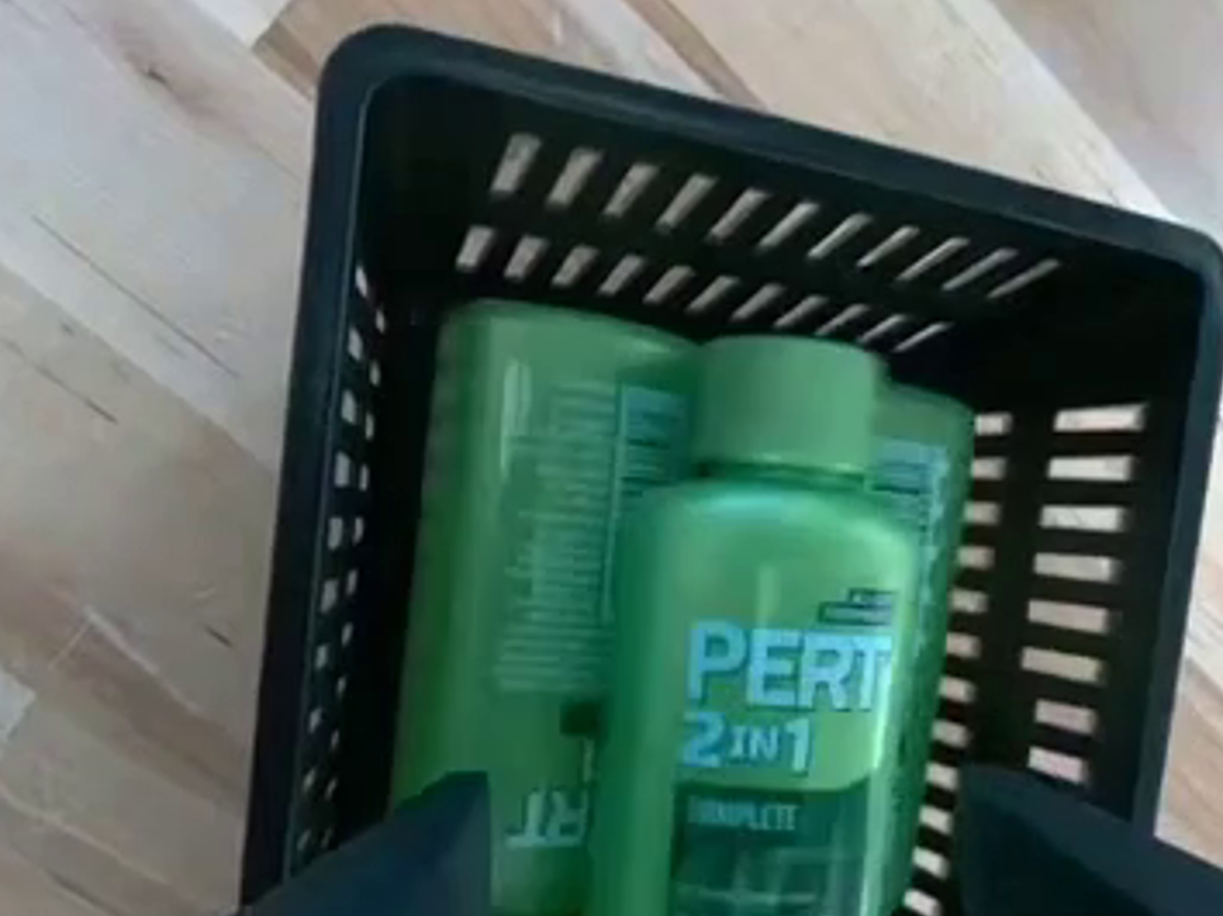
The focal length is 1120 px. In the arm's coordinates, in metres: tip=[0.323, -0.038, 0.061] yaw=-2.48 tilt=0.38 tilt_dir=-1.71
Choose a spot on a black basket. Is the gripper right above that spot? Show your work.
Black basket: at (526, 181)
Where the gripper would land: (665, 751)
Error right in the picture ~ -0.015 m
Error up in the picture ~ 0.066 m
Picture right, in the arm's axes = (cos(yaw), sin(yaw)) = (cos(-2.48), sin(-2.48)) = (-0.789, -0.614)
Picture up, in the arm's axes = (-sin(yaw), cos(yaw)) = (0.614, -0.789)
Move = error right * picture right + error up * picture up = -0.015 * (-0.789, -0.614) + 0.066 * (0.614, -0.789) = (0.052, -0.043) m
New position = tip + move = (0.323, -0.038) + (0.052, -0.043) = (0.375, -0.081) m
Distance to move = sqrt(0.052**2 + (-0.043)**2) = 0.067 m
Lined up (within 0.02 m)? 0.067 >= 0.02, so no
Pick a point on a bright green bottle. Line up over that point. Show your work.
Bright green bottle: at (765, 558)
Where the gripper would land: (665, 751)
Error right in the picture ~ 0.012 m
Error up in the picture ~ 0.024 m
Picture right, in the arm's axes = (cos(yaw), sin(yaw)) = (cos(-2.48), sin(-2.48)) = (-0.789, -0.614)
Picture up, in the arm's axes = (-sin(yaw), cos(yaw)) = (0.614, -0.789)
Move = error right * picture right + error up * picture up = 0.012 * (-0.789, -0.614) + 0.024 * (0.614, -0.789) = (0.005, -0.026) m
New position = tip + move = (0.323, -0.038) + (0.005, -0.026) = (0.328, -0.064) m
Distance to move = sqrt(0.005**2 + (-0.026)**2) = 0.026 m
Lined up already (within 0.02 m)? 0.026 >= 0.02, so no
